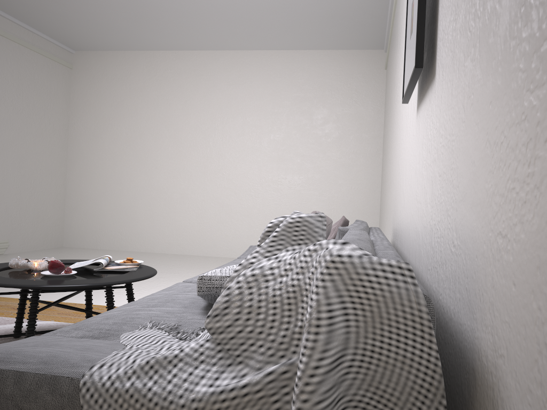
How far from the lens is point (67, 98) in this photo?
7.67 metres

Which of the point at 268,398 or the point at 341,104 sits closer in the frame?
the point at 268,398

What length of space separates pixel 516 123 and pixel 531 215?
159 mm

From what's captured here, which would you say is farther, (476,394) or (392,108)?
(392,108)

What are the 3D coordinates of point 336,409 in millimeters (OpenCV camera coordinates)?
(76, 351, 812)

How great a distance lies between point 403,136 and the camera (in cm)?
300

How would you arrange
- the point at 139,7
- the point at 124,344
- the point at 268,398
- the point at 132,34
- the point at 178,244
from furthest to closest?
the point at 178,244
the point at 132,34
the point at 139,7
the point at 124,344
the point at 268,398

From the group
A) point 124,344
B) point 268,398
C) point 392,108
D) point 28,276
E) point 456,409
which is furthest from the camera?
point 392,108

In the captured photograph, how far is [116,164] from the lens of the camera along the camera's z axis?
7.62 meters

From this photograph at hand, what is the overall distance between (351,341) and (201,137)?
22.5 feet

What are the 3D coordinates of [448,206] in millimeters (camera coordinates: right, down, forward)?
(410, 2, 1239)

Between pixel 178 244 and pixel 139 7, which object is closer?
pixel 139 7

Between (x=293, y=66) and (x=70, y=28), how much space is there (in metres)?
3.23

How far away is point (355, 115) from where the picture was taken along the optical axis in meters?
7.05

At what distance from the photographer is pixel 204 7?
5768 mm

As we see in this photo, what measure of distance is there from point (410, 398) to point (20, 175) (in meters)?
7.19

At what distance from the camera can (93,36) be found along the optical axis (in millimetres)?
7000

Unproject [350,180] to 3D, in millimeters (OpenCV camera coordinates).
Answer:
(868, -370, 7050)

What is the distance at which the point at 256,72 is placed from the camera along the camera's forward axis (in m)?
7.28

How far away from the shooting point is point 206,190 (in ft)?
24.2

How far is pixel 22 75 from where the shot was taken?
6660 millimetres

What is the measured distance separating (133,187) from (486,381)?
738 cm

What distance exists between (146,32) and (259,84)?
177cm
